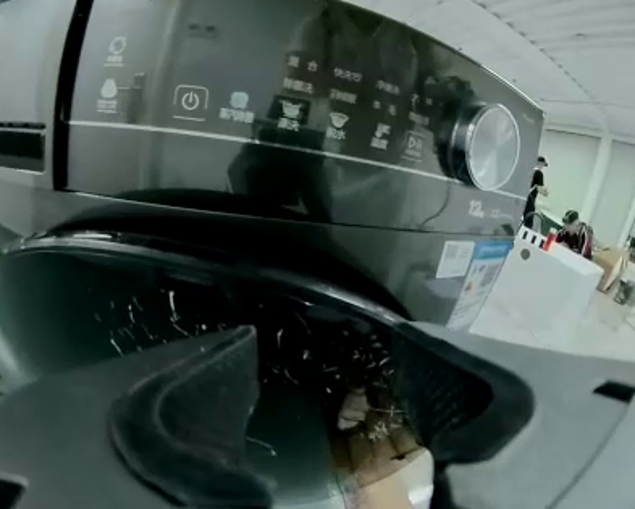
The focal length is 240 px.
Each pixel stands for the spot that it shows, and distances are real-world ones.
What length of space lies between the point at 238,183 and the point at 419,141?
121mm

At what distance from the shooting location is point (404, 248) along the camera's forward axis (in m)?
0.177

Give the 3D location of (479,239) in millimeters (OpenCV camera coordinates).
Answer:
(143, -9, 192)

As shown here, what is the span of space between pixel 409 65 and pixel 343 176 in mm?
87

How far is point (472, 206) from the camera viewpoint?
0.175 metres

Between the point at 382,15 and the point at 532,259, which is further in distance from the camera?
the point at 532,259

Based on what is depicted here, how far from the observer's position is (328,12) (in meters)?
0.099

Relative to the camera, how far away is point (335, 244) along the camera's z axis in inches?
6.44

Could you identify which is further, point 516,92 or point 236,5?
point 516,92

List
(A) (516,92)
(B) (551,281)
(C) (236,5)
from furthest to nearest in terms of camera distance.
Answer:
(B) (551,281) > (A) (516,92) > (C) (236,5)

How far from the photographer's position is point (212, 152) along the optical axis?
12.6cm

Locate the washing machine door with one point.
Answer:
(107, 294)

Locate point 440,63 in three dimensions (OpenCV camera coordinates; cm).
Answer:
(8.5, -12.8, 12.3)

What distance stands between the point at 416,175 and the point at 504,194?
0.105 metres

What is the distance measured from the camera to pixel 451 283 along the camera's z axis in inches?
8.05

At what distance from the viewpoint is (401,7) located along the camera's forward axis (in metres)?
2.009

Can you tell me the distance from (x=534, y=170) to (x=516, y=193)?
38 millimetres

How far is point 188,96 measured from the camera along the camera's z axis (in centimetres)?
10.9
